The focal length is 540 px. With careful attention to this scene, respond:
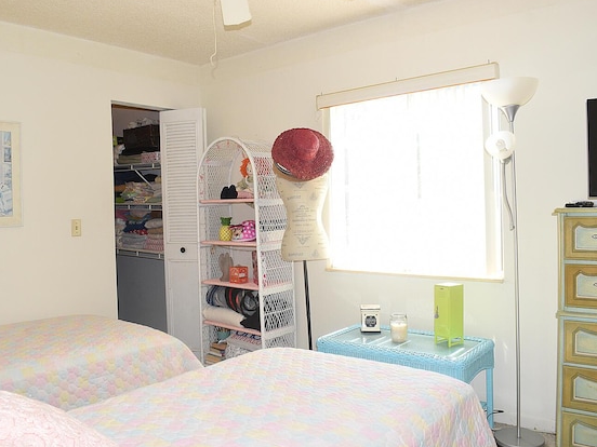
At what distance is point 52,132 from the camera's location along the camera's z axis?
346 cm

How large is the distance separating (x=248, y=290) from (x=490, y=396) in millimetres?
1688

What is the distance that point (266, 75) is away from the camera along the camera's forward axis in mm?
3953

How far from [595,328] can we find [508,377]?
76 cm

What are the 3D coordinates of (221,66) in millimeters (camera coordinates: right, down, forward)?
(-607, -1234, 4240)

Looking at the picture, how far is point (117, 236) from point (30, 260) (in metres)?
1.60

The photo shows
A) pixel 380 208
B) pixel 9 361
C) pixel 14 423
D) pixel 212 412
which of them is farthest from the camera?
pixel 380 208

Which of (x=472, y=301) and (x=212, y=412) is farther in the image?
(x=472, y=301)

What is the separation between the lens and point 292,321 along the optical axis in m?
3.80

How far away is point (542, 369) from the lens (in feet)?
9.40

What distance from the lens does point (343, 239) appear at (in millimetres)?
3643

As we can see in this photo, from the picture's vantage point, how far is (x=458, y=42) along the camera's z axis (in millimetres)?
3052

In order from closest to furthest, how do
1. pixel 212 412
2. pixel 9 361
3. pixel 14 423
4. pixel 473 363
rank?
pixel 14 423, pixel 212 412, pixel 9 361, pixel 473 363

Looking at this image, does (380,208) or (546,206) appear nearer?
(546,206)

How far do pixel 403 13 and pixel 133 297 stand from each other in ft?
10.8

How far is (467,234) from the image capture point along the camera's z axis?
3105 millimetres

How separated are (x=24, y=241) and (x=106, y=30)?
1.43 meters

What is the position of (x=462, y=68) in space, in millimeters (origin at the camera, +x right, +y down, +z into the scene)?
(904, -857, 3024)

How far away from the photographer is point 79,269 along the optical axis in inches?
142

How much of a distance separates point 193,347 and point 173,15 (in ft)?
7.67

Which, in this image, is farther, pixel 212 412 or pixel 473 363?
pixel 473 363

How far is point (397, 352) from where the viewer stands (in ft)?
8.98

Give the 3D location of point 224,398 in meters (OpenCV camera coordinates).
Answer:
(-0.23, 0.53, 1.65)
